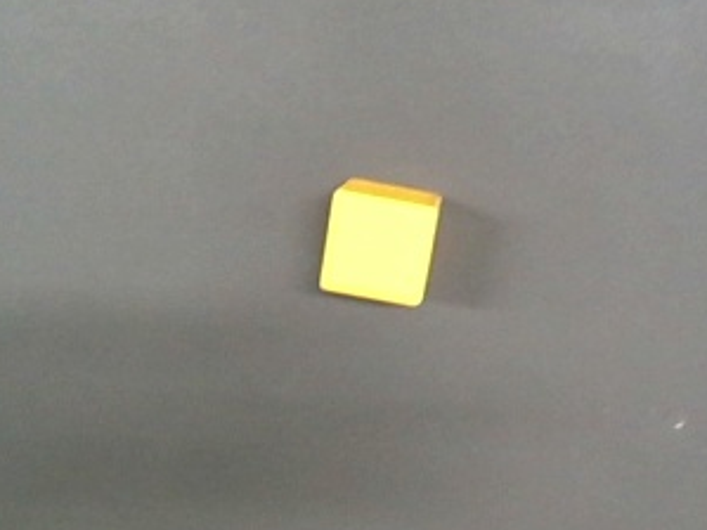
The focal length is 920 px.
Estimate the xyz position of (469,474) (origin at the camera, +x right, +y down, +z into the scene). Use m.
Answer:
(0.066, 0.119, 0.509)

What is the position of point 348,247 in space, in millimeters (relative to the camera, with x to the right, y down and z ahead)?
(-1, -8, 443)

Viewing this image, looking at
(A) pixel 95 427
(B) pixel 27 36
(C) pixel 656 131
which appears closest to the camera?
(C) pixel 656 131

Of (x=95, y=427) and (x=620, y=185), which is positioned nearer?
(x=620, y=185)

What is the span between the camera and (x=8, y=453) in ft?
1.773

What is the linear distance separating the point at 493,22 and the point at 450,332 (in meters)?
0.163

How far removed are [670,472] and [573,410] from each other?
2.61 inches

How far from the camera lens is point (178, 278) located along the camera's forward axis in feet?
1.667

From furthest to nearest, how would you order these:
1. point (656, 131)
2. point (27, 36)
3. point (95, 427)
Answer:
point (95, 427) → point (27, 36) → point (656, 131)

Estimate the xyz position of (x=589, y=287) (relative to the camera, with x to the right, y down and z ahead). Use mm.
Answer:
(127, 12, 482)

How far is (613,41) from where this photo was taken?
45.7cm

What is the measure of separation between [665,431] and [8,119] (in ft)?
1.286

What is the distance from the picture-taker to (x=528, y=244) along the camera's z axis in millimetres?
482

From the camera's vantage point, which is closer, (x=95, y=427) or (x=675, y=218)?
(x=675, y=218)

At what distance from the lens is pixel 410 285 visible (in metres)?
0.444

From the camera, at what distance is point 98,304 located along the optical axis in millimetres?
516

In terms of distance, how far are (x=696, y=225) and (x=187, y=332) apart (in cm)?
28.0

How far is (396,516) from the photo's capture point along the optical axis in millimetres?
519

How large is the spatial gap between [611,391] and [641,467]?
0.049 m

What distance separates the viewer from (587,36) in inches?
18.06

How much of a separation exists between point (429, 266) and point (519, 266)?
0.048 m

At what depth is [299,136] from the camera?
0.486m
